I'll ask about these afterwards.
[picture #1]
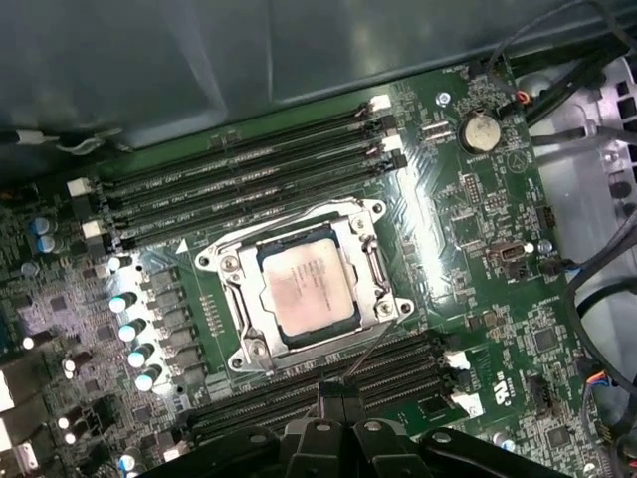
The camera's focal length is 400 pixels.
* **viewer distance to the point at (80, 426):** 189 millimeters
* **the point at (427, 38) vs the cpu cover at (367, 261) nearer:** the point at (427, 38)
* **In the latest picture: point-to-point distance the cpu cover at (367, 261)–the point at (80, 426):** 163 millimeters
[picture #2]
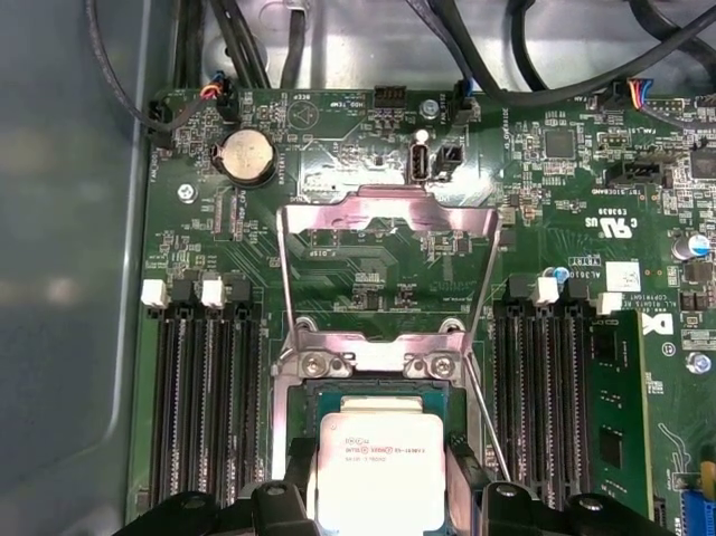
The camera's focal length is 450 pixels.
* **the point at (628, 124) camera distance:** 177 millimeters
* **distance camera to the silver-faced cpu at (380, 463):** 151 millimeters
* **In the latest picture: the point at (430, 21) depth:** 128 millimeters
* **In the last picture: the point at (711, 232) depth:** 172 millimeters
